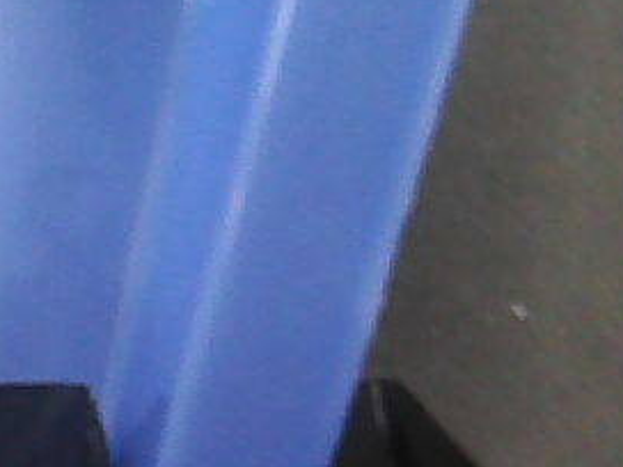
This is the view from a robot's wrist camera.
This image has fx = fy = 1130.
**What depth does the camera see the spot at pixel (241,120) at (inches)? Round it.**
4 in.

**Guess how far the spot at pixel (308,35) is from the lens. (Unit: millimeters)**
86 mm.

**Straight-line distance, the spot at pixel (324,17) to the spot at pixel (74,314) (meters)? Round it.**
0.08 m.

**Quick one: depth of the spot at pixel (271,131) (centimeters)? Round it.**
9 cm.

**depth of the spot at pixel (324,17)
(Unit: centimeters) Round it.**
9 cm.

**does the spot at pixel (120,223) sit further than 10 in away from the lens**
No.

